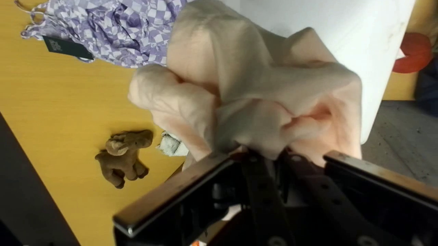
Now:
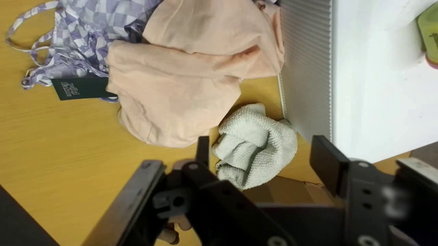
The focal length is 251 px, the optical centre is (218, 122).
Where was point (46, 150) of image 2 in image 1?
[32, 88]
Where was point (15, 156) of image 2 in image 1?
[10, 86]
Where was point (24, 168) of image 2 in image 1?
[15, 97]
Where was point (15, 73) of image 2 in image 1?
[18, 25]
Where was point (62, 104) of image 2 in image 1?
[49, 55]
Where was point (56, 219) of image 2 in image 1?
[33, 144]
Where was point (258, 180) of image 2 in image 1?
[185, 149]
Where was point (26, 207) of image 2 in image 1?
[12, 129]
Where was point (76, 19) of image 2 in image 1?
out of view
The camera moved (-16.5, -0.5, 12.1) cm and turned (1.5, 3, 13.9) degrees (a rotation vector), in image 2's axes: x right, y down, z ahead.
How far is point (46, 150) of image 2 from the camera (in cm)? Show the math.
Same point in image 1: (32, 88)
Lens distortion: small
Without the rotation = (32, 88) rotated by (-1.5, -3, -13.9) degrees = (9, 142)
Disparity in x = 9 - 46 = -37 px
Pixels from centre = 9 - 218 = -209 px
Depth = (focal length × move right - pixels from centre × move ahead) / disparity = (251 × (-16.5) - (-209) × 12.1) / (-37) = (-4141.5 - (-2528.9)) / (-37) = -1612.6 / (-37) = 43.6 cm
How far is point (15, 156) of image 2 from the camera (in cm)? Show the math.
Same point in image 1: (10, 86)
Lens distortion: small
Without the rotation = (10, 86) rotated by (-1.5, -3, -13.9) degrees = (-15, 146)
Disparity in x = -15 - 15 = -30 px
Pixels from centre = -15 - 218 = -233 px
Depth = (focal length × move right - pixels from centre × move ahead) / disparity = (251 × (-16.5) - (-233) × 12.1) / (-30) = (-4141.5 - (-2819.3)) / (-30) = -1322.2 / (-30) = 44.1 cm
